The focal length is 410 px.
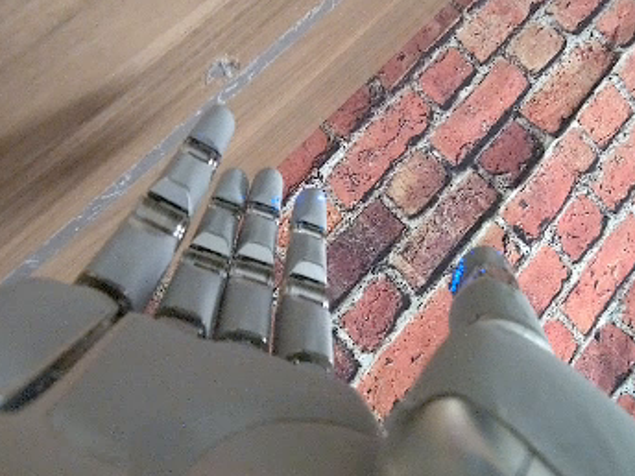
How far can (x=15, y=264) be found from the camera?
7.92 inches

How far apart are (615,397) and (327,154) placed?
485 mm

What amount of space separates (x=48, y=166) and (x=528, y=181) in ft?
1.956

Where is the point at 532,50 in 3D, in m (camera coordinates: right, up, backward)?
(0.316, 0.257, -0.648)

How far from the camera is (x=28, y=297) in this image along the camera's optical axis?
6.6 cm

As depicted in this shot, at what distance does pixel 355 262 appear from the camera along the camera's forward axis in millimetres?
539

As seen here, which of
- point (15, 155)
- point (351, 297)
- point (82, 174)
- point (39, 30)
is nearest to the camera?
point (39, 30)

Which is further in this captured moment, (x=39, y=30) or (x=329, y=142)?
(x=329, y=142)

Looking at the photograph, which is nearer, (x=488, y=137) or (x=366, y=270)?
(x=366, y=270)

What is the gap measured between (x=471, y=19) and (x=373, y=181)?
288mm

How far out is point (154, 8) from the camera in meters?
0.154

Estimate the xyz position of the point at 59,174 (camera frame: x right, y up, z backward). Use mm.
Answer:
(-118, 27, -178)

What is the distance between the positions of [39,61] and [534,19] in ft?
2.369

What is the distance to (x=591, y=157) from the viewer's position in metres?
0.628

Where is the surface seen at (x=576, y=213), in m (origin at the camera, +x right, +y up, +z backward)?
(0.359, 0.032, -0.609)

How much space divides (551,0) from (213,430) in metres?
0.806

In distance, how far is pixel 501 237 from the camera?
57.7cm

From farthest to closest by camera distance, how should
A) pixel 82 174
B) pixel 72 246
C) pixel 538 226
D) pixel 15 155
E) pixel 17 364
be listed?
pixel 538 226
pixel 72 246
pixel 82 174
pixel 15 155
pixel 17 364

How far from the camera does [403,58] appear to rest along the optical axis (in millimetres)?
606

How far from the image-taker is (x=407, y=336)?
532mm

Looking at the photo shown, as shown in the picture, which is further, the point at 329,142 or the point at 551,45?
the point at 551,45

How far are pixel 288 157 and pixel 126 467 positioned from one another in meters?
0.509

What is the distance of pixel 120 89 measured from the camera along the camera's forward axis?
17.1cm
